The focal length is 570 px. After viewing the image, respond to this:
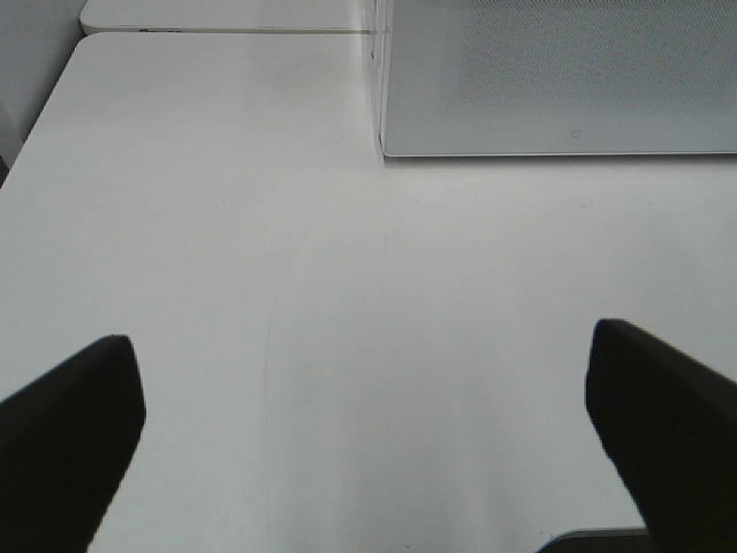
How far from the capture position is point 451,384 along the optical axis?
388 millimetres

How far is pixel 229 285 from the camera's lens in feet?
1.431

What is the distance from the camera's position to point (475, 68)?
45.1 centimetres

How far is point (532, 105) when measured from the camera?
1.587 feet

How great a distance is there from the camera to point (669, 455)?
0.320 feet

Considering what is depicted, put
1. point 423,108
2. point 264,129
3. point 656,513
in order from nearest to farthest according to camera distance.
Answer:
point 656,513 → point 423,108 → point 264,129

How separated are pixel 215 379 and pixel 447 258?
0.657 feet

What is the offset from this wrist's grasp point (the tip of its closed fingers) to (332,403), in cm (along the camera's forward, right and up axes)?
(25.5, -2.3, -6.9)

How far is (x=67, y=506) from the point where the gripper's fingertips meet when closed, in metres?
0.057

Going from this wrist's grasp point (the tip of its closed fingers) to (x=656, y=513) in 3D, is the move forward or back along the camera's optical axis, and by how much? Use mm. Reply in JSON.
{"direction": "back", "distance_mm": 19}

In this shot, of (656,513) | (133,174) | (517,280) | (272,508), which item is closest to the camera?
(656,513)

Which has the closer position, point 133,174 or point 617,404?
point 617,404

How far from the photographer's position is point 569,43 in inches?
17.43

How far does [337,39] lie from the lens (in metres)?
0.678

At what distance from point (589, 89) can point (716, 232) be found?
16.3 cm

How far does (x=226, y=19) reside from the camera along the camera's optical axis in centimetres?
69.8

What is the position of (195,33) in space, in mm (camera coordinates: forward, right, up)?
(674, -202, 256)

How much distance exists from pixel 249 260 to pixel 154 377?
11.4cm

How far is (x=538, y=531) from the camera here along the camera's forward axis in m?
0.330

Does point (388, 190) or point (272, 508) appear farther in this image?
point (388, 190)

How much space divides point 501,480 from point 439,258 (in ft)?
0.577

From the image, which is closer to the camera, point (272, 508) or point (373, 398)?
point (272, 508)

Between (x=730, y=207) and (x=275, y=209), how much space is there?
39.9cm

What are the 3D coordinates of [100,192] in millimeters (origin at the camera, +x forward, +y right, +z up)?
(497, -231, 51)

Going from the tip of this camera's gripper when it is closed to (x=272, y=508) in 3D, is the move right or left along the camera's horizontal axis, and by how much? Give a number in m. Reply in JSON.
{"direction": "left", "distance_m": 0.055}

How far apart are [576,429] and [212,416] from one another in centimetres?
23.5

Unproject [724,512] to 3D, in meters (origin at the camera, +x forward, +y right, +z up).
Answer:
(0.084, 0.053, -0.038)
